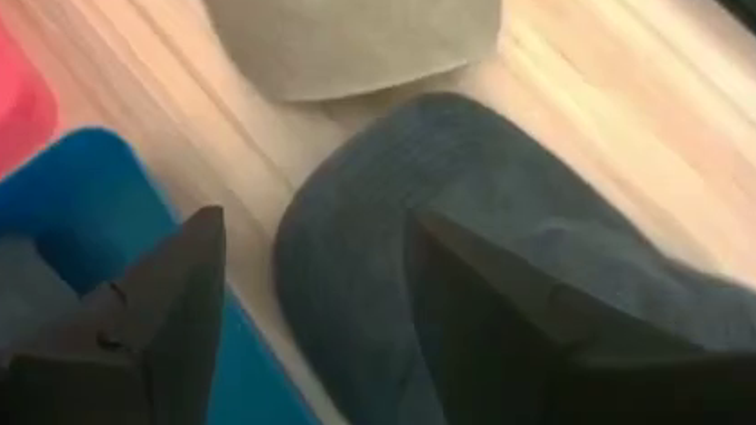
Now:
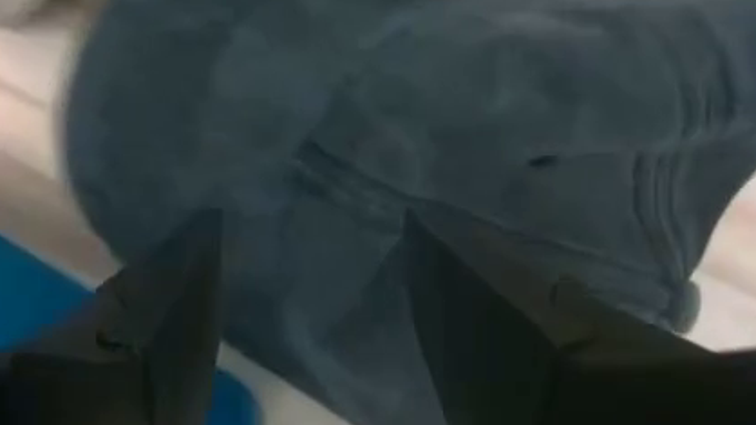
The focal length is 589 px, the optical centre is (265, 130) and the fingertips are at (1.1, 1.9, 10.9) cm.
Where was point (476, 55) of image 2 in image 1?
[607, 265]
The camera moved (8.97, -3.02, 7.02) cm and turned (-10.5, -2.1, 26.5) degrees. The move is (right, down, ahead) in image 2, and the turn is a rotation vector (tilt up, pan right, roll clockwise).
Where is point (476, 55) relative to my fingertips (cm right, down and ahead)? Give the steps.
Same point in image 1: (607, 265)
Lens distortion: small
Corrected for the turn = (607, 265) rotated by (10.5, 2.1, -26.5) degrees = (636, -14)
Disparity in x = 636 - 476 = 160 px
Pixels from centre = 636 - 265 = 371 px
Depth = (focal length · move right - pixels from centre · move ahead) / disparity = (589 · 8.97 - 371 · 7.02) / 160 = (5283.33 - 2604.42) / 160 = 2678.91 / 160 = 16.7 cm
Right of the camera = (x - centre x) · depth / focal length = (476 - 265) · 16.7 / 589 = 6.0 cm
Down from the camera = (y - centre y) · depth / focal length = (55 - 130) · 16.7 / 589 = -2.1 cm
From the fingertips = (right, down, depth) - fingertips = (6.0, -2.1, 16.7) - (1.1, 1.9, 10.9) = (4.9, -4.0, 5.8) cm
If I closed now, would that point be between the fingertips? no
